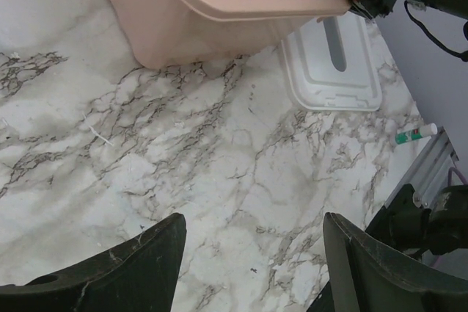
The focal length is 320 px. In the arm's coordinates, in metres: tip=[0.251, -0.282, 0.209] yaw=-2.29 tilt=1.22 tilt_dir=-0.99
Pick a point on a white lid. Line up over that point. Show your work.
White lid: pixel (331, 80)
Spot straight below the gripper: (141, 243)
Gap right in the image ≈ 0.250 m
Gap up in the image ≈ 0.253 m
Image right, in the arm's axes = (cos(yaw), sin(yaw)) = (cos(-2.29), sin(-2.29)) = (-0.659, -0.752)
Image up, in the arm's axes = (-sin(yaw), cos(yaw)) = (0.752, -0.659)
Move = gap right × image right + gap up × image up = 0.250 × (-0.659, -0.752) + 0.253 × (0.752, -0.659) = (0.026, -0.355) m
New position = tip + move = (0.251, -0.282) + (0.026, -0.355) = (0.277, -0.637) m
Length of the move = √(0.026² + (-0.355)²) = 0.356 m
Already lined up (within 0.02 m)? 0.356 ≥ 0.02, so no
